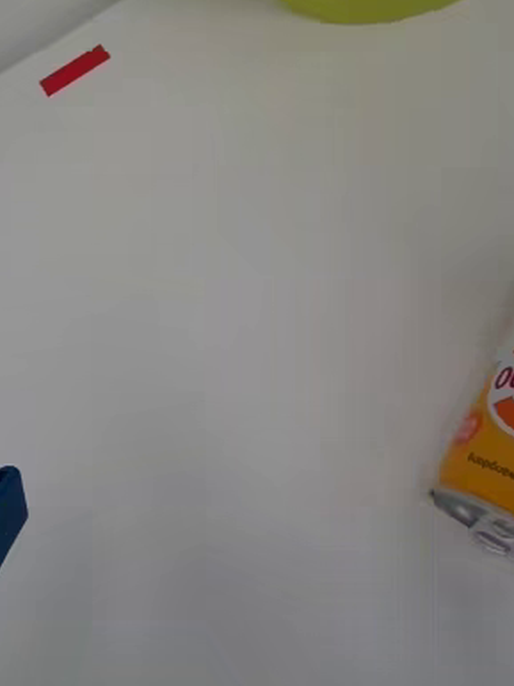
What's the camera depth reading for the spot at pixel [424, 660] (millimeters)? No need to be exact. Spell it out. Two hundred twenty-seven millimetres.
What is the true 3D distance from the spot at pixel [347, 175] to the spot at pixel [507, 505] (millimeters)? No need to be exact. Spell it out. One hundred seventy-nine millimetres.
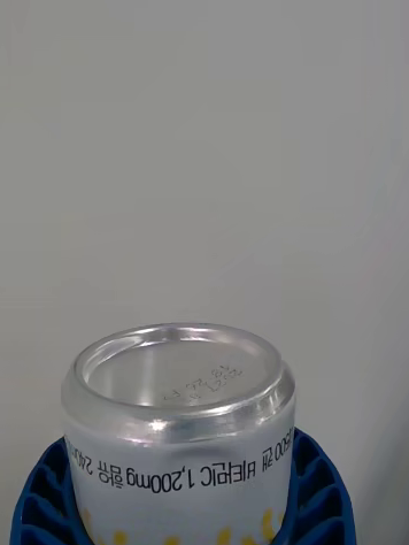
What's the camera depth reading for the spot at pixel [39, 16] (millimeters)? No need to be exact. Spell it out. One hundred sixty-five millimetres.
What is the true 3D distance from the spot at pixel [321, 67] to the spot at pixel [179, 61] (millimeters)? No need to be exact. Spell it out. One hundred nine millimetres.
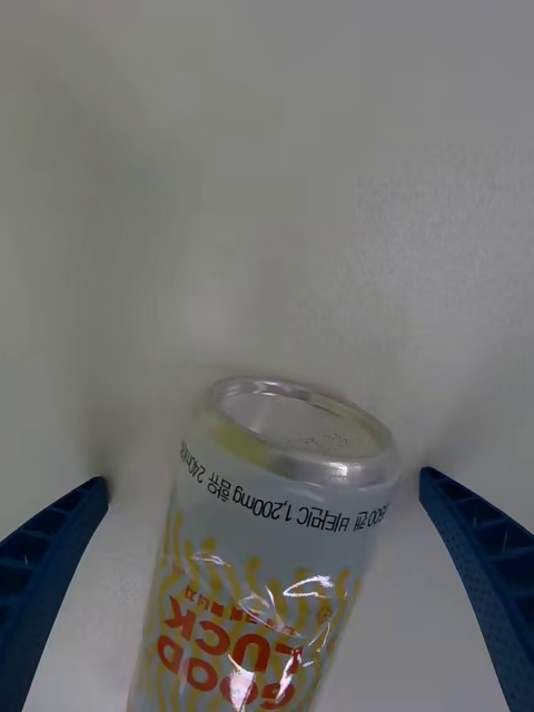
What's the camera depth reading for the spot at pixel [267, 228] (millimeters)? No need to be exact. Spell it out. One hundred eighteen millimetres.
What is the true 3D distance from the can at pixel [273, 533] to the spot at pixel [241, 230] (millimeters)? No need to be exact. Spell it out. Seventy-seven millimetres.
